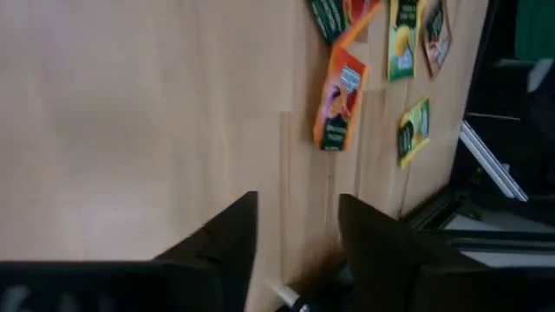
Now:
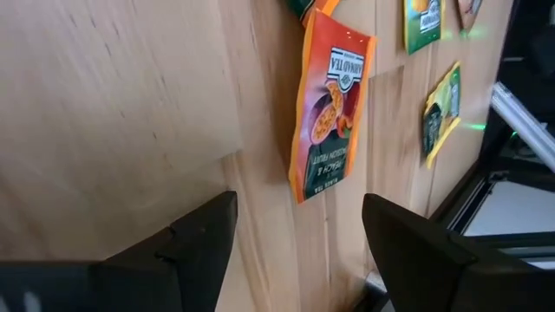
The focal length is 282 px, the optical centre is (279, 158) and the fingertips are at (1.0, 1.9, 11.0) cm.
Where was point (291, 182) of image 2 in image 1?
[314, 136]
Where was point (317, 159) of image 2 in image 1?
[329, 127]
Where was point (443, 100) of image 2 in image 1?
[415, 120]
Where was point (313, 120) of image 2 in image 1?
[329, 102]
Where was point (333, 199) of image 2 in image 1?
[334, 164]
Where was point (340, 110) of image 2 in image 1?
[344, 103]
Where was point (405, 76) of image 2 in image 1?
[387, 96]
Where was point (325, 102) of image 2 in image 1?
[337, 94]
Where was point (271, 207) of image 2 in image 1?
[298, 156]
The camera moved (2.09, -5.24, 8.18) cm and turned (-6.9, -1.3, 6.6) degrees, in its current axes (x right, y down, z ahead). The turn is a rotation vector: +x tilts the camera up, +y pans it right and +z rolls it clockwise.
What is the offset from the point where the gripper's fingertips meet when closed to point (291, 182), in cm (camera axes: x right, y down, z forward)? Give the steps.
Match in image 1: (314, 136)
Lens distortion: small
Corrected for the turn = (314, 136) rotated by (6.9, 1.3, -6.6) degrees = (316, 97)
Disparity in y = 97 - 182 = -85 px
Pixels from centre = 97 - 158 = -61 px
Depth = (focal length · move down - pixels from centre · move ahead) / disparity = (282 · (-5.24) - (-61) · 8.18) / (-85) = (-1477.68 - (-498.98)) / (-85) = -978.7 / (-85) = 11.5 cm
Right of the camera = (x - centre x) · depth / focal length = (291 - 279) · 11.5 / 282 = 0.5 cm
Down from the camera = (y - centre y) · depth / focal length = (182 - 158) · 11.5 / 282 = 1.0 cm
From the fingertips = (right, down, depth) - fingertips = (0.5, 1.0, 11.5) - (1.0, 1.9, 11.0) = (-0.5, -0.9, 0.5) cm
Between the fingers? maybe
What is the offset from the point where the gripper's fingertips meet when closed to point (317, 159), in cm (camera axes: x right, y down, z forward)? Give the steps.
Match in image 1: (329, 127)
Lens distortion: small
Corrected for the turn = (329, 127) rotated by (6.9, 1.3, -6.6) degrees = (331, 86)
Disparity in y = 86 - 159 = -73 px
Pixels from centre = 86 - 158 = -72 px
Depth = (focal length · move down - pixels from centre · move ahead) / disparity = (282 · (-5.24) - (-72) · 8.18) / (-73) = (-1477.68 - (-588.96)) / (-73) = -888.72 / (-73) = 12.2 cm
Right of the camera = (x - centre x) · depth / focal length = (317 - 279) · 12.2 / 282 = 1.6 cm
Down from the camera = (y - centre y) · depth / focal length = (159 - 158) · 12.2 / 282 = 0.0 cm
From the fingertips = (right, down, depth) - fingertips = (1.6, 0.0, 12.2) - (1.0, 1.9, 11.0) = (0.6, -1.9, 1.2) cm
Between the fingers? no
